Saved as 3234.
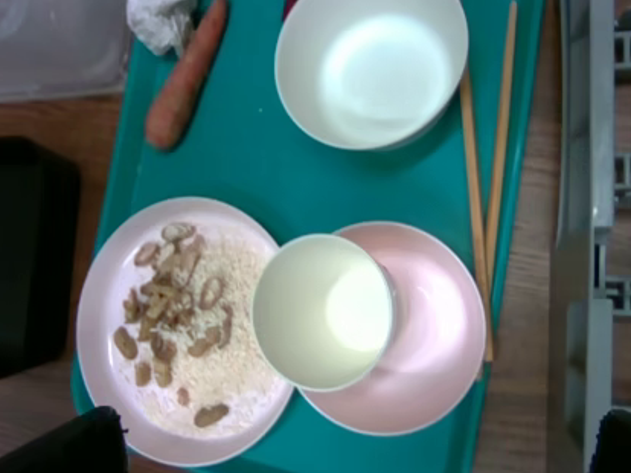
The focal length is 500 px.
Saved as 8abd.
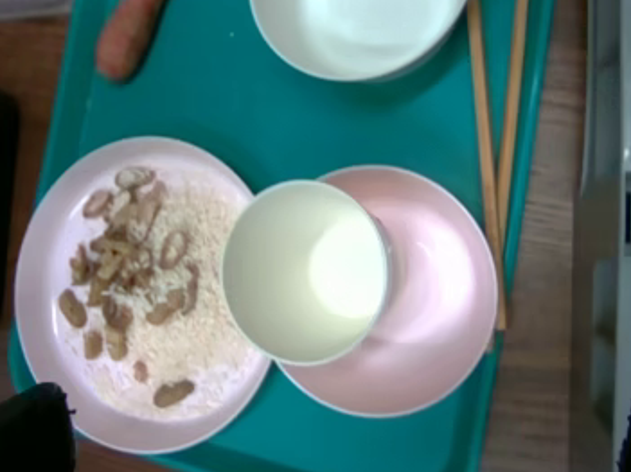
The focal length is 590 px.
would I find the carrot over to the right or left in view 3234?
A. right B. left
B. left
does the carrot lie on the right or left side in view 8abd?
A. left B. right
A. left
